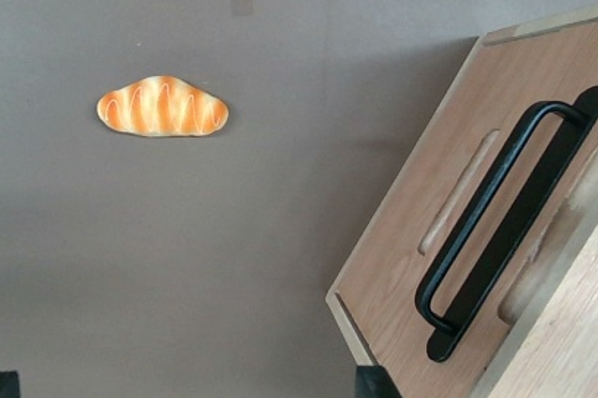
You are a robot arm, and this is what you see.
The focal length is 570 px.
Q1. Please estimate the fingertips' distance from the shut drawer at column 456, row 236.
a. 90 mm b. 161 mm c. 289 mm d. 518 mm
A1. c.

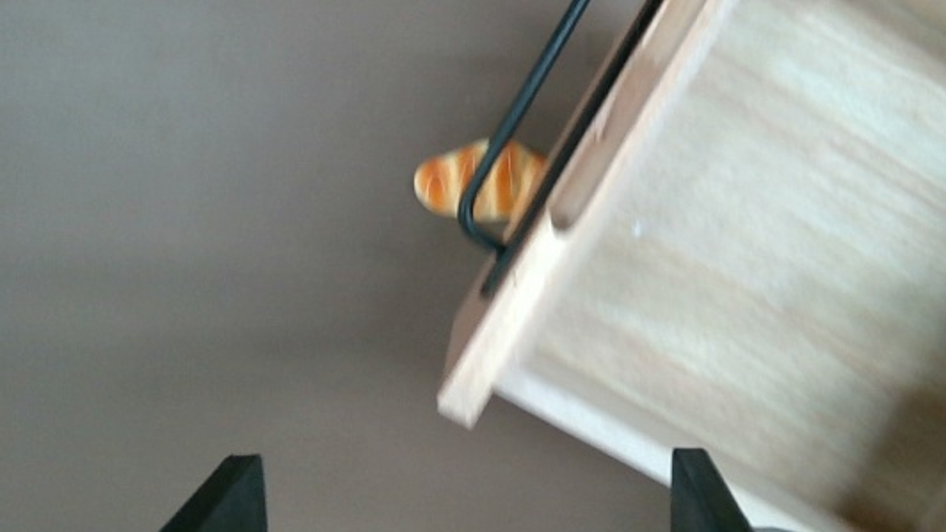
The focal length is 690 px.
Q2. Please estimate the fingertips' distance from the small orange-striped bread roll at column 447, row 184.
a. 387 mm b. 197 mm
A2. a.

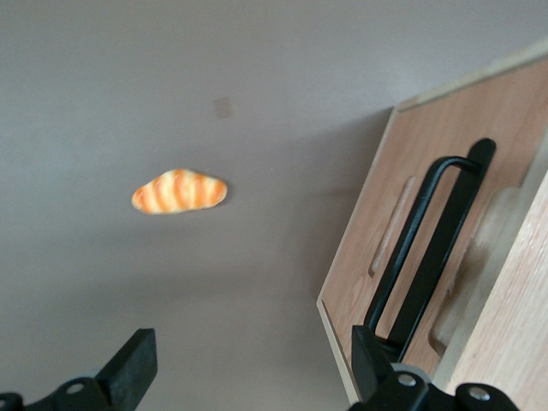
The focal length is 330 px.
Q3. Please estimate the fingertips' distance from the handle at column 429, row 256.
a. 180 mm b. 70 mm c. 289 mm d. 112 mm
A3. a.

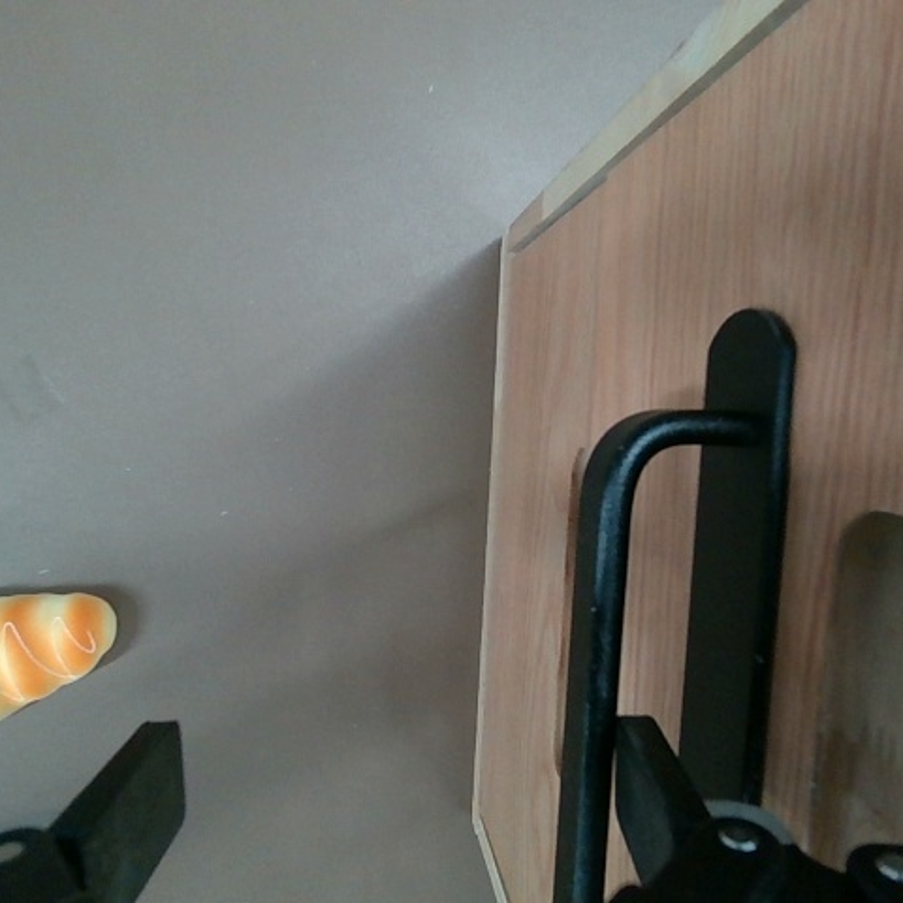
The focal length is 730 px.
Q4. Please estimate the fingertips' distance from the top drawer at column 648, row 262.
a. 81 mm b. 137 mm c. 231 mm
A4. b.

